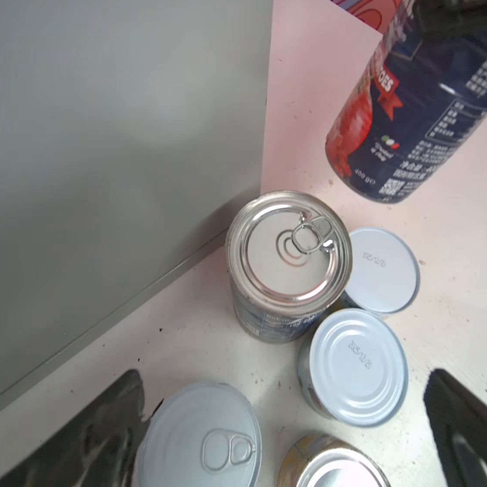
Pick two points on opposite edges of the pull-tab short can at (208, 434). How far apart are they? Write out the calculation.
Physical size ≈ 7.2 cm
Edge pixels: (145, 434), (261, 434)
Apparent size = 261 - 145 = 116 px
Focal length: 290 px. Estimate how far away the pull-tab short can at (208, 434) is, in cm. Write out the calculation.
Depth = focal length · physical size / apparent size = 290 · 7.2 / 116 = 18.0 cm
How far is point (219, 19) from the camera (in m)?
0.13
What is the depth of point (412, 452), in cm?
24.5
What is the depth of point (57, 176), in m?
0.13
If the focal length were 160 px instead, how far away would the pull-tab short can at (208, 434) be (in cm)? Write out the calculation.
Depth = focal length · physical size / apparent size = 160 · 7.2 / 116 = 9.9 cm
